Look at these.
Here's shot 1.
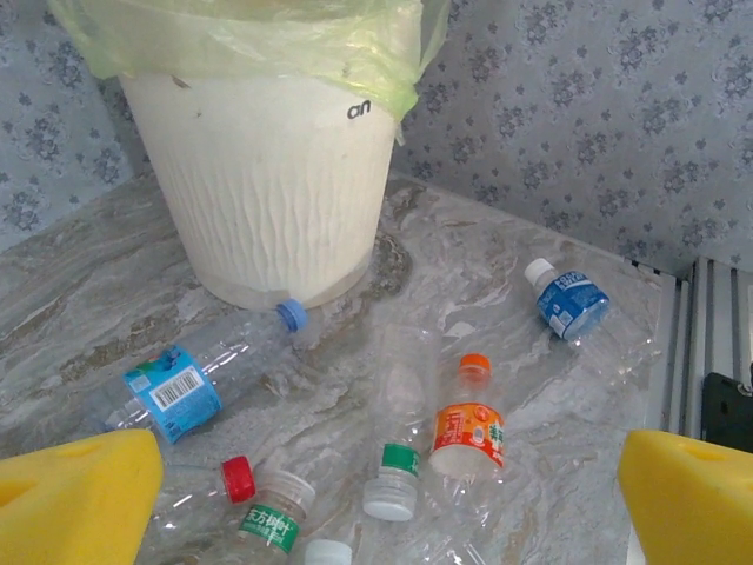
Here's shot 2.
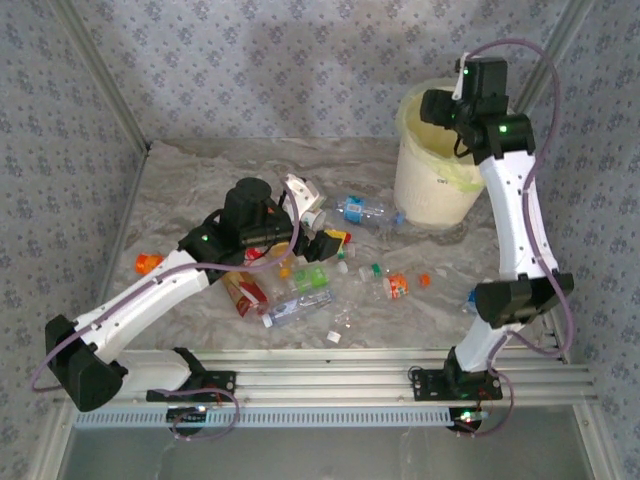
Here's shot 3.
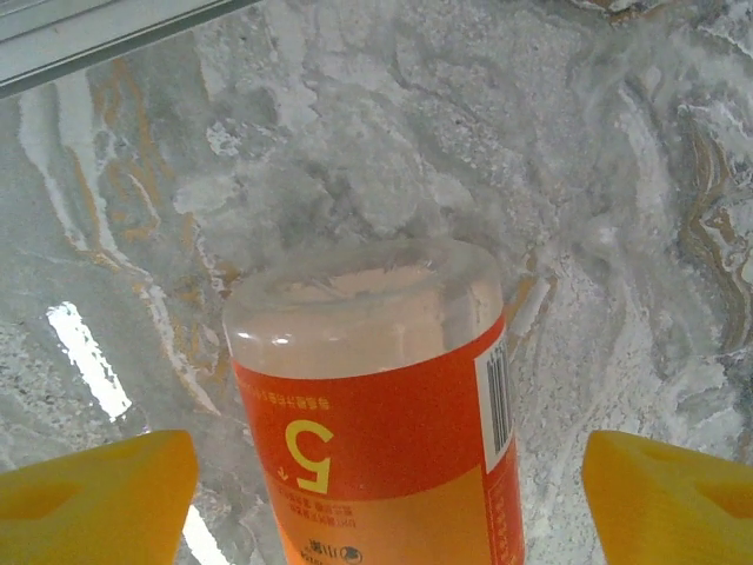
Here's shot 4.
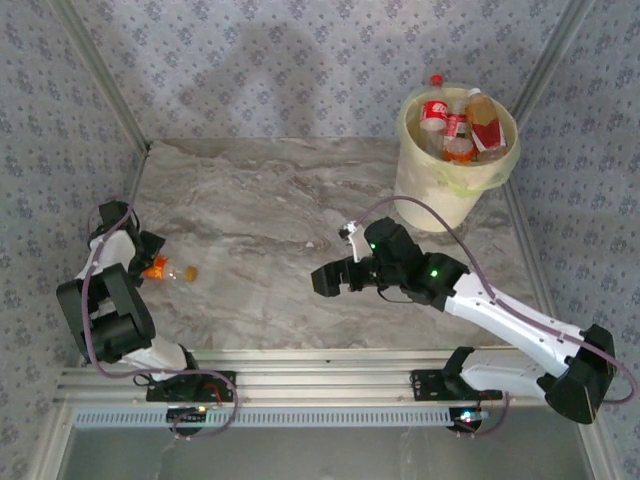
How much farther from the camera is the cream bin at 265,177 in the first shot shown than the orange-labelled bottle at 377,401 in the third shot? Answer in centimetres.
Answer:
28cm
